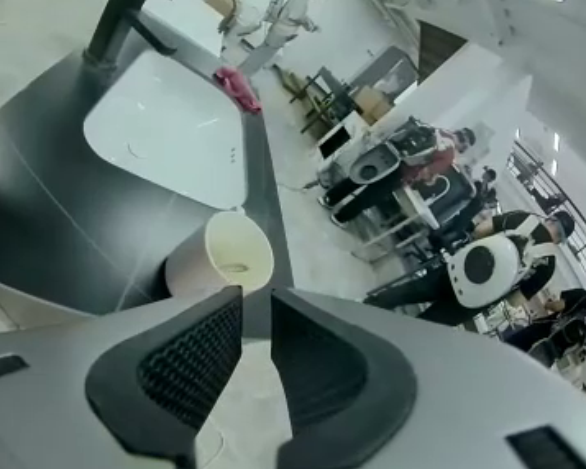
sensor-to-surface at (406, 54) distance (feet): 9.8
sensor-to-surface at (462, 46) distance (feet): 7.7
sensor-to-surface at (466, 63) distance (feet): 7.4
